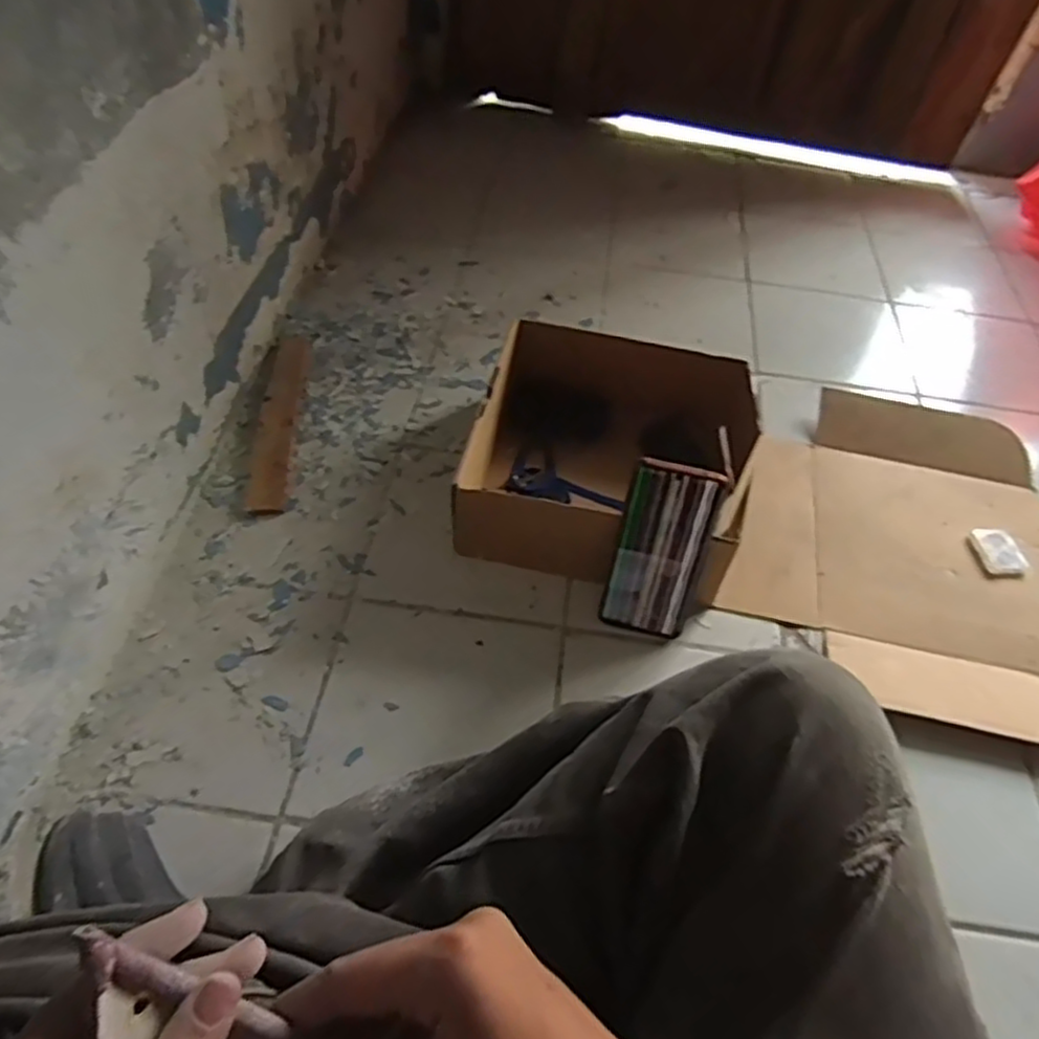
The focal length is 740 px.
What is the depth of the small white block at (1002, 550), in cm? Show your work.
Opposite edges: (971, 530), (1024, 575)
Physical size ≈ 7.1 cm
Size in pixels = √((1024 - 971)² + (575 - 530)²) = 70 px
Depth = focal length × physical size / size in pixels = 740 × 7.1 / 70 = 75.1 cm
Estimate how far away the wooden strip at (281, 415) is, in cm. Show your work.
Opposite edges: (291, 336), (263, 516)
Physical size ≈ 20.3 cm
Size in pixels = √((291 - 263)² + (516 - 336)²) = 182 px
Depth = focal length × physical size / size in pixels = 740 × 20.3 / 182 = 82.5 cm
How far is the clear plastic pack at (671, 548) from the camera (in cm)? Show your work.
Opposite edges: (684, 466), (643, 633)
Physical size ≈ 14.9 cm
Size in pixels = √((684 - 643)² + (633 - 466)²) = 172 px
Depth = focal length × physical size / size in pixels = 740 × 14.9 / 172 = 64.1 cm
